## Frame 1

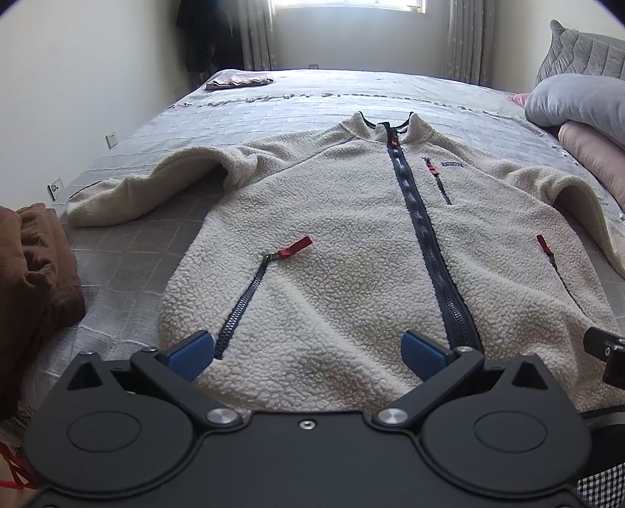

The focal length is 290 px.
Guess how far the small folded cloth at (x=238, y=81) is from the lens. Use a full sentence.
The camera is separated from the small folded cloth at (x=238, y=81) by 1080mm.
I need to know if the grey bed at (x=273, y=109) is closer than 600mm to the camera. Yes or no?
no
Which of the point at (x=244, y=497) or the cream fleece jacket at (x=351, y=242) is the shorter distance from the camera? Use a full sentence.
Measured from the camera, the closer of the point at (x=244, y=497) and the cream fleece jacket at (x=351, y=242) is the point at (x=244, y=497).
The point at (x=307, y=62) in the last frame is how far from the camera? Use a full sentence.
The point at (x=307, y=62) in the last frame is at a depth of 2031mm.
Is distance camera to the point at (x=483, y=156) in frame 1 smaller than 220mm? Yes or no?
no
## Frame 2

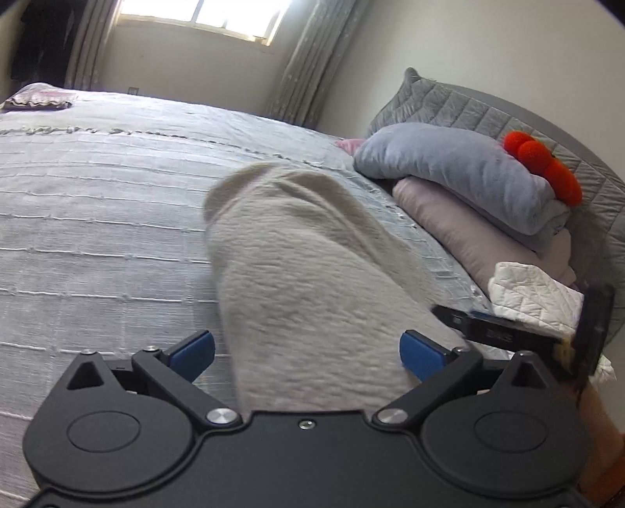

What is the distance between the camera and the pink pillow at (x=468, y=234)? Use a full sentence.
As far as I can tell, the pink pillow at (x=468, y=234) is 658mm from the camera.
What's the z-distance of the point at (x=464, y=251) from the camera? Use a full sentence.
The point at (x=464, y=251) lies at roughly 667mm from the camera.
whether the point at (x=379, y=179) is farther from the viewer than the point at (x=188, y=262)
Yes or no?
yes
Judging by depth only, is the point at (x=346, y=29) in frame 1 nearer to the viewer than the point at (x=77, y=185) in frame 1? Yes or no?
no
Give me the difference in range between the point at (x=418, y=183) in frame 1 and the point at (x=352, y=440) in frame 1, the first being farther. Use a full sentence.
From the viewpoint, the point at (x=418, y=183) in frame 1 is farther than the point at (x=352, y=440) in frame 1 by approximately 363mm.
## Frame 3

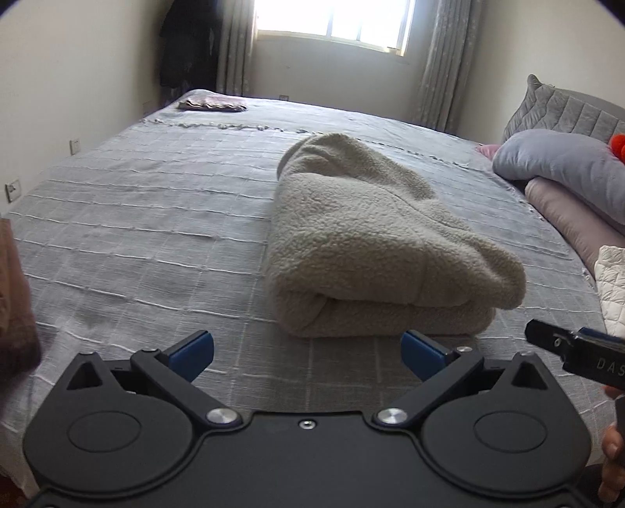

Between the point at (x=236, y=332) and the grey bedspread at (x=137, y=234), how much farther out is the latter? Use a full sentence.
The depth of the grey bedspread at (x=137, y=234) minus the depth of the point at (x=236, y=332) comes out to 91mm.
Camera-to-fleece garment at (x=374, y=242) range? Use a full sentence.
The fleece garment at (x=374, y=242) sits 231mm from the camera.
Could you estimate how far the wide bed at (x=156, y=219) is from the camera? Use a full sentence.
The distance between the lens and the wide bed at (x=156, y=219) is 408mm.
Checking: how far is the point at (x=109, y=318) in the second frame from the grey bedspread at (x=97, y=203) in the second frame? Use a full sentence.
The point at (x=109, y=318) in the second frame and the grey bedspread at (x=97, y=203) in the second frame sit about 215mm from each other.
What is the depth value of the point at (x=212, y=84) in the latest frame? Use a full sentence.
The distance from the camera to the point at (x=212, y=84) in the latest frame is 1921mm.
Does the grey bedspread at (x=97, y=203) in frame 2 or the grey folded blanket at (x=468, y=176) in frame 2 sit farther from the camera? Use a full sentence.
When the grey bedspread at (x=97, y=203) in frame 2 and the grey folded blanket at (x=468, y=176) in frame 2 are compared by camera distance, the farther is the grey folded blanket.
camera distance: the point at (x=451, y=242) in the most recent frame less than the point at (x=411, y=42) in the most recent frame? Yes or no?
yes
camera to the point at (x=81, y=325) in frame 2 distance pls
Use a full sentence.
The point at (x=81, y=325) in frame 2 lies at roughly 192mm from the camera.
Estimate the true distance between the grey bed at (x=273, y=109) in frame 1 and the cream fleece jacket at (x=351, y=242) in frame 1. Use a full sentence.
Taking depth into account, the grey bed at (x=273, y=109) in frame 1 and the cream fleece jacket at (x=351, y=242) in frame 1 are 631mm apart.
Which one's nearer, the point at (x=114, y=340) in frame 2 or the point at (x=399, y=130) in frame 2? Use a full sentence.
Of the point at (x=114, y=340) in frame 2 and the point at (x=399, y=130) in frame 2, the one in front from the camera's view is the point at (x=114, y=340) in frame 2.
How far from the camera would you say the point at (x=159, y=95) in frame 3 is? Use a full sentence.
The image puts the point at (x=159, y=95) in frame 3 at a depth of 1809mm.
